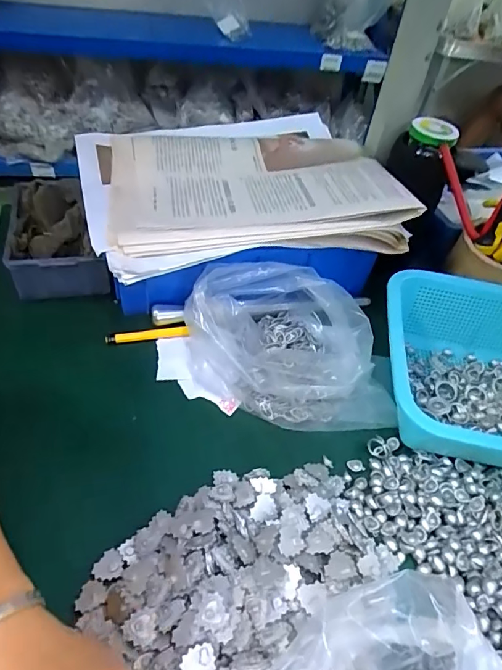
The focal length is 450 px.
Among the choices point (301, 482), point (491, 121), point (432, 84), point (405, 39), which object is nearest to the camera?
point (301, 482)

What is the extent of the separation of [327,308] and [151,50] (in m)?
2.170

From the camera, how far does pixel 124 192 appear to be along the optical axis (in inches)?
18.17

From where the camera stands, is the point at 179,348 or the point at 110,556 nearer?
the point at 110,556

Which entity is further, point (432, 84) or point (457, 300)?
point (432, 84)

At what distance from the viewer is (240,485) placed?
0.352 metres

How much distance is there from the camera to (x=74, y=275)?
0.453m

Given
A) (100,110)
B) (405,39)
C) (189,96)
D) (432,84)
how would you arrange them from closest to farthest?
(405,39) → (432,84) → (189,96) → (100,110)

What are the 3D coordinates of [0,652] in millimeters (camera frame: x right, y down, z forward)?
(-110, 139, 199)

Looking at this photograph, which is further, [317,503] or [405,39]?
[405,39]

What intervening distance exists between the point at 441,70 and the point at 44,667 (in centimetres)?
173.8

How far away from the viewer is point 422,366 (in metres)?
0.452

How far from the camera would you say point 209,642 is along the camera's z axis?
264mm

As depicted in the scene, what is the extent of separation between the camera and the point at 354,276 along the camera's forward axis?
0.480 m

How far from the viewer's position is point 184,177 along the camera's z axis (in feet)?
1.498

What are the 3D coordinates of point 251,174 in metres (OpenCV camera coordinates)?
(0.000, -0.162, 0.462)

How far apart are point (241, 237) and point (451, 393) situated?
0.246 metres

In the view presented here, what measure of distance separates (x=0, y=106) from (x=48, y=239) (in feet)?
7.728

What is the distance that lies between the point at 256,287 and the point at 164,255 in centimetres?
9.5

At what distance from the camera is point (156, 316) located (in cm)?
44.9

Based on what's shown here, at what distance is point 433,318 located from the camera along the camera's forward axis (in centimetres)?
46.6

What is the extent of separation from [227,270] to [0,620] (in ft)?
0.960

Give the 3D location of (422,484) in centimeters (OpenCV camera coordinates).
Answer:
(13.8, 12.0, 36.5)
